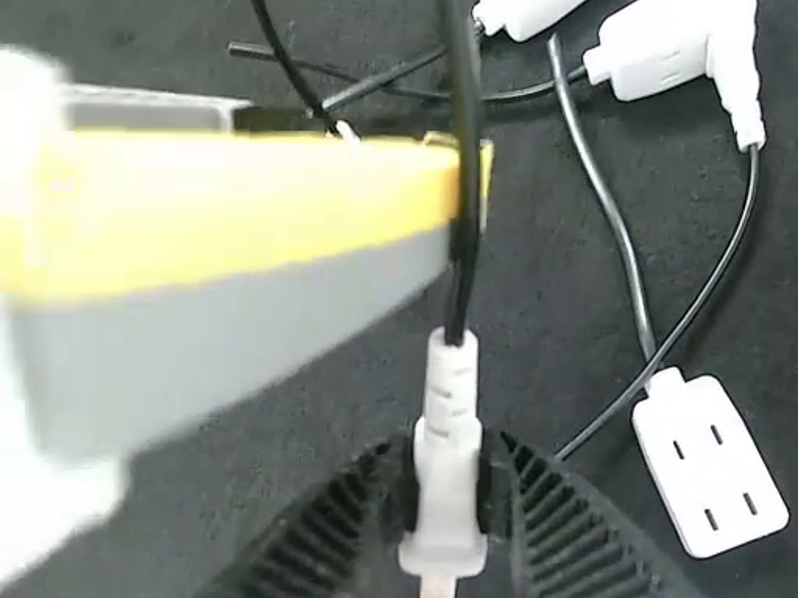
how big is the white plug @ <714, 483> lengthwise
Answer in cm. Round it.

6

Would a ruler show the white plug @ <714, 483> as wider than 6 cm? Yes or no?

no

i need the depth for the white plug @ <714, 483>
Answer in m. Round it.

0.21

